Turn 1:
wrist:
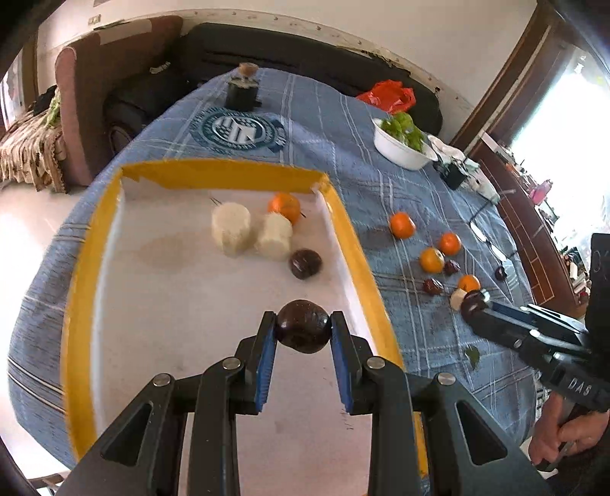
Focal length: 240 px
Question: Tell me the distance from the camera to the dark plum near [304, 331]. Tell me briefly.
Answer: I'd estimate 4.2 in.

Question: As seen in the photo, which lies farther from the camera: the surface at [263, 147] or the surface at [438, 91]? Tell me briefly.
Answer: That's the surface at [438, 91].

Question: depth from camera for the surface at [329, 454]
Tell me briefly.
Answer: Somewhere near 5.3 in.

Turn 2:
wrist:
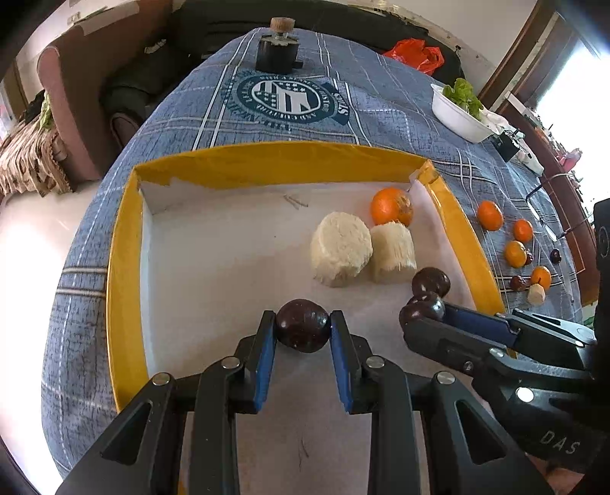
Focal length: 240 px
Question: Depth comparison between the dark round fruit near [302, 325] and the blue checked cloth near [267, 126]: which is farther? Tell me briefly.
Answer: The farther one is the blue checked cloth.

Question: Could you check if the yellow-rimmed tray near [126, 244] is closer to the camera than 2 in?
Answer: no

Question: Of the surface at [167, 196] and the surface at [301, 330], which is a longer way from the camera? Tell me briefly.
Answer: It's the surface at [167, 196].

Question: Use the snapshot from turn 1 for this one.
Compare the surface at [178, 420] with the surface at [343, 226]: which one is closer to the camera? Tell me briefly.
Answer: the surface at [178, 420]

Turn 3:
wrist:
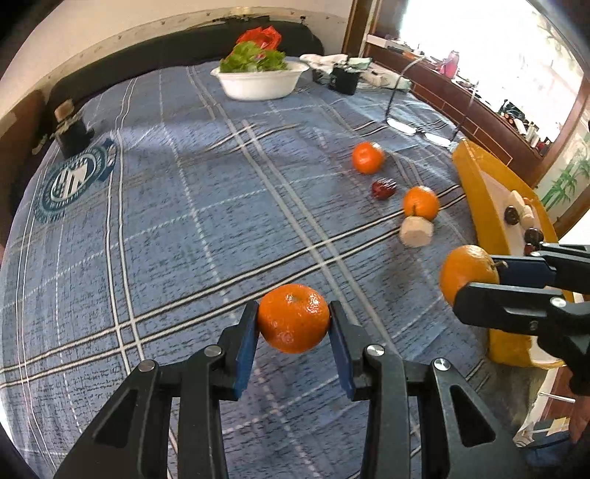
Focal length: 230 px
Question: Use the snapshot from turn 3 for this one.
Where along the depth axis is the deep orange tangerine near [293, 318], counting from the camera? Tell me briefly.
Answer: That's 3.9 in.

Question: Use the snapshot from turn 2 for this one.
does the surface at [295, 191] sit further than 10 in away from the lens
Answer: no

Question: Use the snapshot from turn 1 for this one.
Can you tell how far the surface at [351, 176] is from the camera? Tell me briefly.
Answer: Approximately 13.4 in.

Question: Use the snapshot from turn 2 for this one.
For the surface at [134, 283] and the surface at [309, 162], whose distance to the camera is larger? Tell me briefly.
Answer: The surface at [309, 162] is the farther one.

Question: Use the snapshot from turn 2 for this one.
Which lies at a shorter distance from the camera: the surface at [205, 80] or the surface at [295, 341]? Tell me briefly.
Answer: I'd say the surface at [295, 341].

